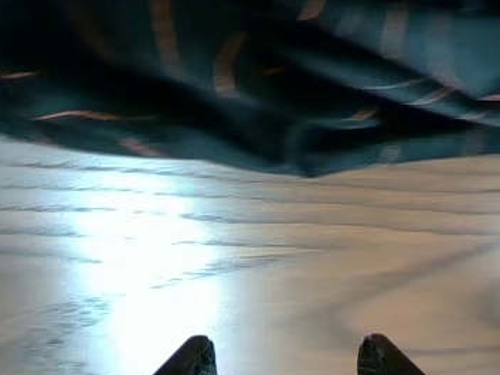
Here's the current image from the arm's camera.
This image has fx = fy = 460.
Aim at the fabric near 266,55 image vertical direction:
up
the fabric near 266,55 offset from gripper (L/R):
left 0.6cm
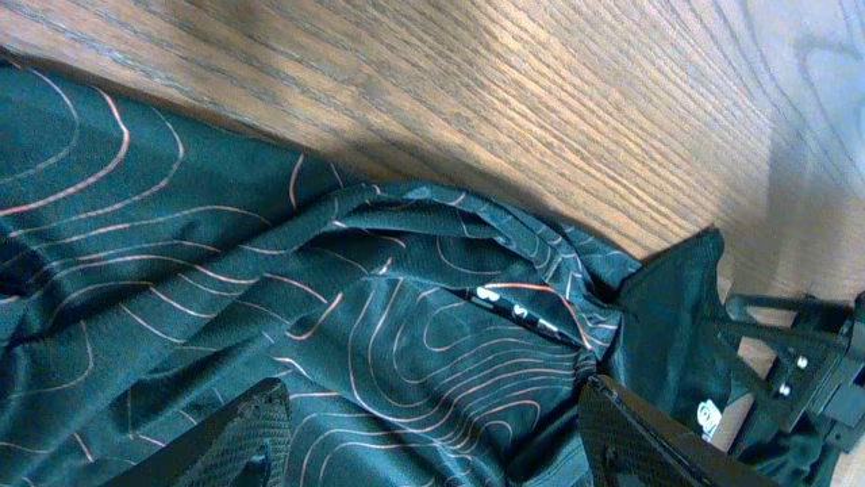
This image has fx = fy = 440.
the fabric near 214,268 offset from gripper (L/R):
left 8.1cm
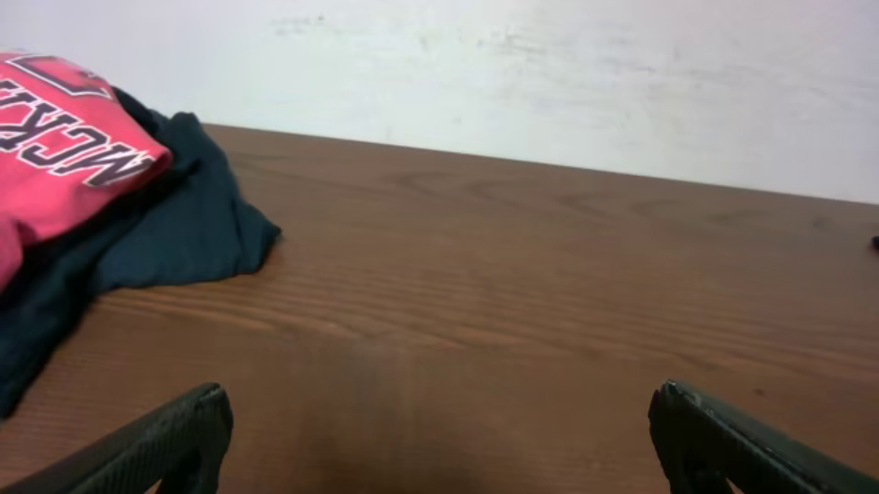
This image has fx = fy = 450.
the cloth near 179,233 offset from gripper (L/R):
left 20.0cm
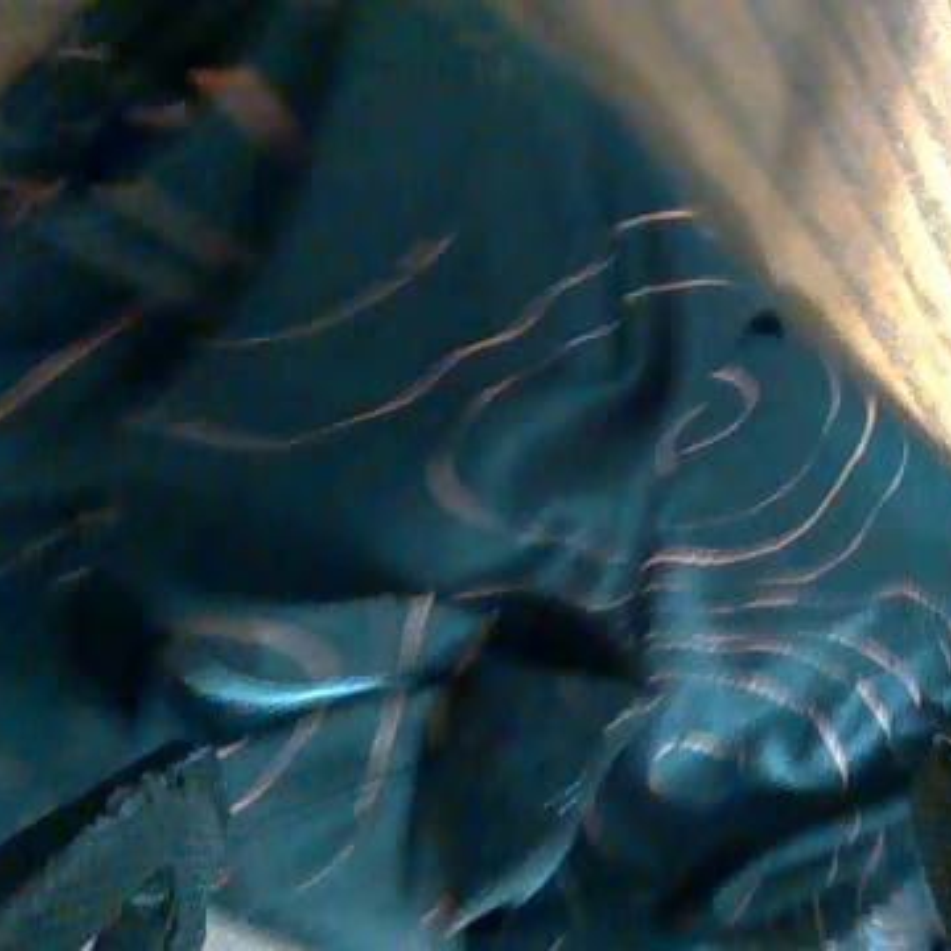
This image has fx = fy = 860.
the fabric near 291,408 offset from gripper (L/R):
left 3.6cm
